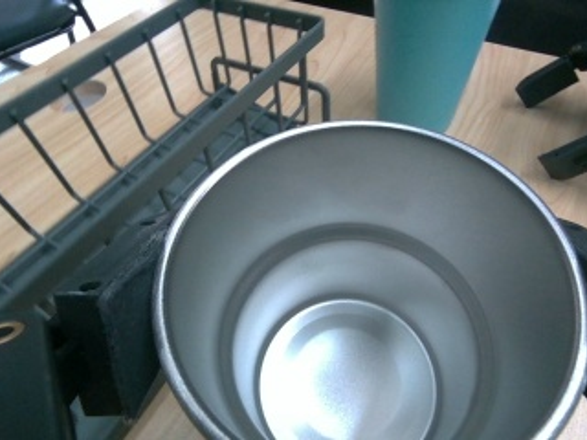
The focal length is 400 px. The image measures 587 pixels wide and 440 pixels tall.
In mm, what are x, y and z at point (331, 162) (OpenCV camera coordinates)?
(9, -13, 91)

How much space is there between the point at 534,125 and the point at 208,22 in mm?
349

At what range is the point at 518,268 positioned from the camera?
78mm

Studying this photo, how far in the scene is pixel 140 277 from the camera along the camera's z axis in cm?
7.3

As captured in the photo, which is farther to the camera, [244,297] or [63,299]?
[244,297]

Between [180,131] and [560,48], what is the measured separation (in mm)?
1073

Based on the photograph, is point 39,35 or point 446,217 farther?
point 39,35

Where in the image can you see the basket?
[110, 138]

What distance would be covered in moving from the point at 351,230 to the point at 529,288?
0.042 m

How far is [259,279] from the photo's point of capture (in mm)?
99

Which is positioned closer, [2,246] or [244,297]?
[244,297]

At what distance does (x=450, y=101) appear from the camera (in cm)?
27.5

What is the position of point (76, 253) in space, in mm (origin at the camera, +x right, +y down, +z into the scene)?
(-67, 10, 126)

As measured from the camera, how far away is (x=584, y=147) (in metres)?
0.233

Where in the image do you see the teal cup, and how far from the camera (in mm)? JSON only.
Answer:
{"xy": [426, 55], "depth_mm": 246}

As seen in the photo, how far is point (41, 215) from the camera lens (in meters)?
0.276

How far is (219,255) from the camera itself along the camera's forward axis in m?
0.087

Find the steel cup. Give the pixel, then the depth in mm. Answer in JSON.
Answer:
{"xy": [373, 303], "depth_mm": 113}

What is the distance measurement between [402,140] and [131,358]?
0.227 feet

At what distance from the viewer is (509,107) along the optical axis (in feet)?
1.032
